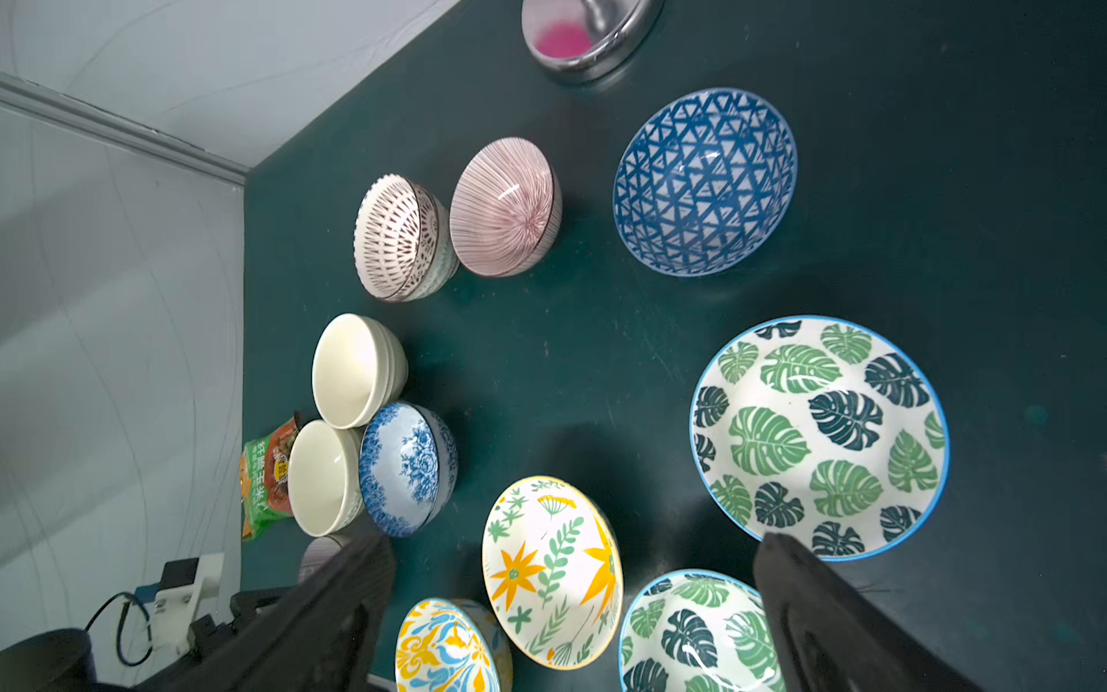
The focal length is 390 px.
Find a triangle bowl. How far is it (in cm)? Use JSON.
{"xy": [703, 179], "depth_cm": 29.1}
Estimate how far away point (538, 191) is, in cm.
33.6
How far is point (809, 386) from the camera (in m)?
0.250
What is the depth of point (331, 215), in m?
0.567
